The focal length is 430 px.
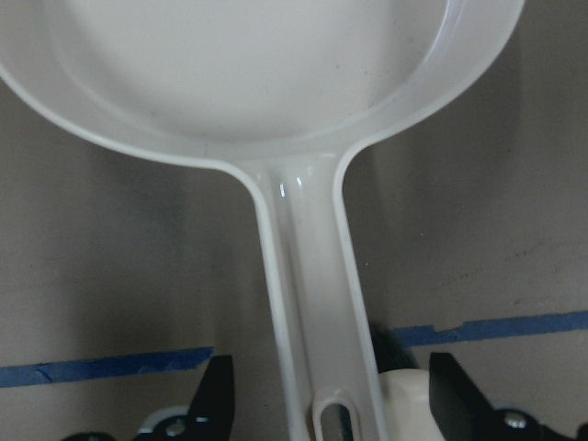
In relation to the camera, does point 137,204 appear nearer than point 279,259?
No

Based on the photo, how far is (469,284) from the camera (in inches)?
8.62

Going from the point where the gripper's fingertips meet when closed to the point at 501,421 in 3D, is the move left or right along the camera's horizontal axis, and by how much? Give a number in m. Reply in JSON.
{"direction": "right", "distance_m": 0.039}

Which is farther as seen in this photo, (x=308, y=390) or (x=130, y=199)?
(x=130, y=199)

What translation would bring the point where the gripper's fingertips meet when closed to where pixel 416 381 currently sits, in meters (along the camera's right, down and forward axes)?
(0.033, 0.003, 0.000)

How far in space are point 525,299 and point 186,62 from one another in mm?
207

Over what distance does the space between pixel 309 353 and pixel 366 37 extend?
153mm

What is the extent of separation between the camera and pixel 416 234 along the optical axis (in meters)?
0.215

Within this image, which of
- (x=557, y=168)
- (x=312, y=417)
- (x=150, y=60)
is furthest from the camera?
(x=557, y=168)

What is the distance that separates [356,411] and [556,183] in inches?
6.47

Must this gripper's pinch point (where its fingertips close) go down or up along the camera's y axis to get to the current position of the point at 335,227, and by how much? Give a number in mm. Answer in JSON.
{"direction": "up", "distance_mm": 56}

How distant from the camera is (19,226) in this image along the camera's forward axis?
200 millimetres

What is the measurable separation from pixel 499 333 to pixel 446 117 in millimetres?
115

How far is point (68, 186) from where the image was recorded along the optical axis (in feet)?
0.659

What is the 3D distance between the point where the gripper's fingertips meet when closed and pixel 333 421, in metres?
0.025

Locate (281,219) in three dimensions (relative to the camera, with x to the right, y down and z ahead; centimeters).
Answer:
(-0.5, -0.1, 13.7)

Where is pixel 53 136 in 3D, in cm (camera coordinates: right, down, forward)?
(-11.4, -4.0, 19.9)

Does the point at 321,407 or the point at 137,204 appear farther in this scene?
the point at 137,204

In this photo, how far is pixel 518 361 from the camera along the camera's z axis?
0.732 feet

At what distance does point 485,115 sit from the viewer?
0.215m

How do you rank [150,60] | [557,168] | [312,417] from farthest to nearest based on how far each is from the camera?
[557,168] → [150,60] → [312,417]

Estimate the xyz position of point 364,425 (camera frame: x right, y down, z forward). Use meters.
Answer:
(0.021, 0.064, 0.133)

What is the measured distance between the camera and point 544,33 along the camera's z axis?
0.215 meters

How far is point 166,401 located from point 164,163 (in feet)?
0.380

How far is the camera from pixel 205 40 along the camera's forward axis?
0.659 ft

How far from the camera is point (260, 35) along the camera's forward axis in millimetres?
203

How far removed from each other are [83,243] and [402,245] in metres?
0.156
